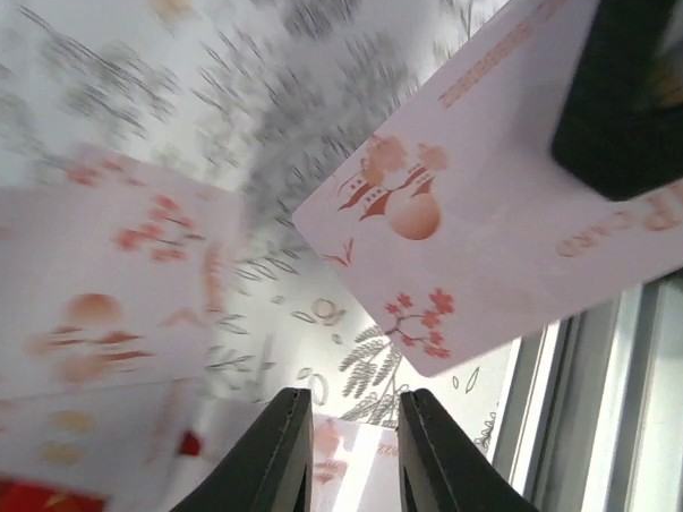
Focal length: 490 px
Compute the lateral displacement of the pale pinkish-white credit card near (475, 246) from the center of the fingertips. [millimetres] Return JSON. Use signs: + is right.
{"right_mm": 23}
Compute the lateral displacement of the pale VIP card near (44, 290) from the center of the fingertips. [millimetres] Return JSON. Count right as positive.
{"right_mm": -82}
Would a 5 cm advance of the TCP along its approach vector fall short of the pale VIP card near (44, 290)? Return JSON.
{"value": false}
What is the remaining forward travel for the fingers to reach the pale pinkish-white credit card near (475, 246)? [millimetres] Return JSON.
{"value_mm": 16}
